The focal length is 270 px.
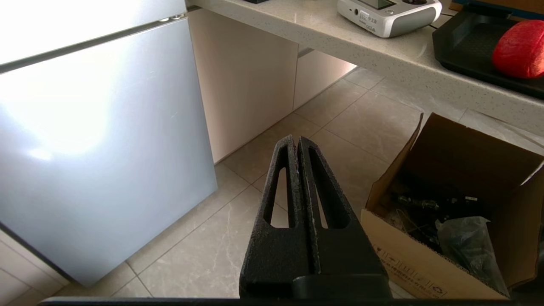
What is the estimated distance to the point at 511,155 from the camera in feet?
3.25

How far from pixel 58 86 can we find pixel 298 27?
0.54m

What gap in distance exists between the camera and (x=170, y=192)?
3.368ft

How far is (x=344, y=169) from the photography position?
1406 millimetres

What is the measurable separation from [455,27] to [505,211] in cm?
84.1

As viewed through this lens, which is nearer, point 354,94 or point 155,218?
point 155,218

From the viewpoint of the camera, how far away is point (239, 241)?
1.11 m

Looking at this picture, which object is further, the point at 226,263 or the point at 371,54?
the point at 226,263

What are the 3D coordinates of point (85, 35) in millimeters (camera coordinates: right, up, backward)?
(-411, 259, -596)

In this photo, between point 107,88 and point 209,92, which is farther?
point 209,92

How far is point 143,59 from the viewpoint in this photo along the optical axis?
2.348ft

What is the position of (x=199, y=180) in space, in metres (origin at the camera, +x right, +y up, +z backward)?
(-0.303, -0.109, -1.127)

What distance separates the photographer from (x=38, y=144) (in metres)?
0.62

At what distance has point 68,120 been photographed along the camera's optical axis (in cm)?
64.6

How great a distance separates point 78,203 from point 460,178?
4.514ft

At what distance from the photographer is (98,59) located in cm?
63.5

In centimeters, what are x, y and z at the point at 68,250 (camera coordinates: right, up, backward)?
(-63.8, -29.7, -84.6)

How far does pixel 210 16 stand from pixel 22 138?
60.6cm

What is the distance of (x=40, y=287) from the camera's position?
946 mm

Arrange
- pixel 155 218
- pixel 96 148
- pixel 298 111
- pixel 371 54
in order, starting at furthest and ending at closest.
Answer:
1. pixel 298 111
2. pixel 155 218
3. pixel 96 148
4. pixel 371 54

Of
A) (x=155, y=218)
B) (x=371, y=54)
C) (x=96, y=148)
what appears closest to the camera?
(x=371, y=54)

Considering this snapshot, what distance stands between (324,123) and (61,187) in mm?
1298

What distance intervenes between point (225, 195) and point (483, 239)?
959 mm
